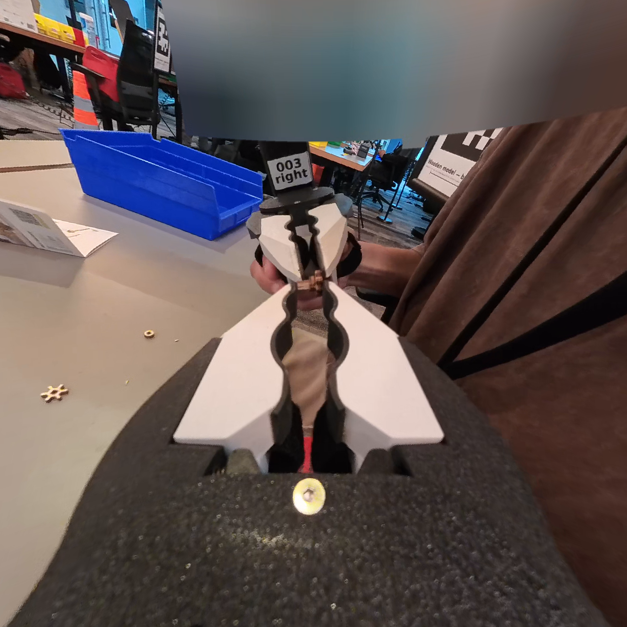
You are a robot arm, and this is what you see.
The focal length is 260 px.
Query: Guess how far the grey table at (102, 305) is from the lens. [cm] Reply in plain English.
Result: It's about 30.3 cm away.
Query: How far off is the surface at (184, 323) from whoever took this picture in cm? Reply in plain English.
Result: Somewhere near 31.7 cm.
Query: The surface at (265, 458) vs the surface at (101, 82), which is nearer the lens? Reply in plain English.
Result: the surface at (265, 458)
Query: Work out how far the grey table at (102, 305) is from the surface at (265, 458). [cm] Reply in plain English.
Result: approx 26.1 cm
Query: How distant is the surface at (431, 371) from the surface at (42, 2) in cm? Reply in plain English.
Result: The distance is about 719.0 cm.
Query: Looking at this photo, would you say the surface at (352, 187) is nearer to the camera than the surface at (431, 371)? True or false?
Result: false
